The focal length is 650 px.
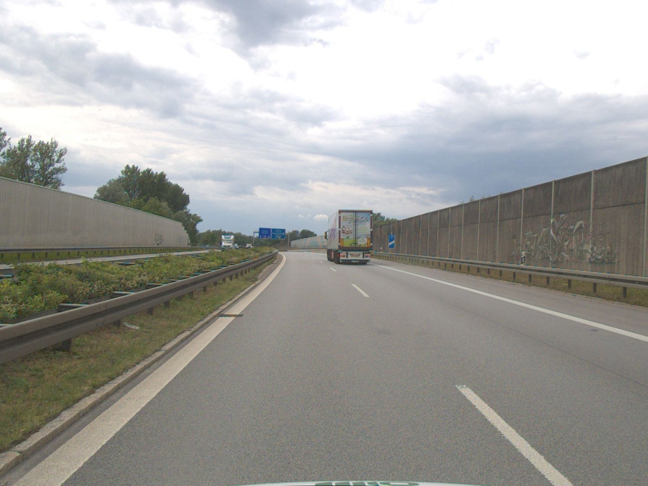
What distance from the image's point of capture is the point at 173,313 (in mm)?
12282

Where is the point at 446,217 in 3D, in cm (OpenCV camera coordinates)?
(937, -185, 4969)

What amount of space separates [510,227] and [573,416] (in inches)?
1176

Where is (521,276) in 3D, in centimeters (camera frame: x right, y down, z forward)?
(898, 144, 2963)

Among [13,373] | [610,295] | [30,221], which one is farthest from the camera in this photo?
[30,221]

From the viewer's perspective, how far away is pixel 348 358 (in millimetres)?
8830

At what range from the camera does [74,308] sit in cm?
785

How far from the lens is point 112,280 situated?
10.6m

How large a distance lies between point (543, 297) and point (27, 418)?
1683 centimetres

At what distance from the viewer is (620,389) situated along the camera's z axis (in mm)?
6951

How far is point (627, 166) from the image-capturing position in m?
22.1

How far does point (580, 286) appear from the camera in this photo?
905 inches

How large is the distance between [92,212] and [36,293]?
162 feet

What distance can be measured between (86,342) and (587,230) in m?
21.5

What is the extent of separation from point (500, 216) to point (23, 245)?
93.8ft

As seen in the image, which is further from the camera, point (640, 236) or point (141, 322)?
point (640, 236)

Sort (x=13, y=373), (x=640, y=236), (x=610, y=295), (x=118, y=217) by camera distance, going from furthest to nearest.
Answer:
(x=118, y=217) > (x=640, y=236) > (x=610, y=295) > (x=13, y=373)

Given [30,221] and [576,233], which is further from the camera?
[30,221]

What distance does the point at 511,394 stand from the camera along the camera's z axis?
22.3 feet

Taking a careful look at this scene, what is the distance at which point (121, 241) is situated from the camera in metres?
64.5

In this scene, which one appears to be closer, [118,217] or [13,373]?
[13,373]

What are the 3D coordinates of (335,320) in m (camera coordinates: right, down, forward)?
(0.23, 1.49, 13.29)

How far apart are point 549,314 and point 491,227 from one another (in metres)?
24.2
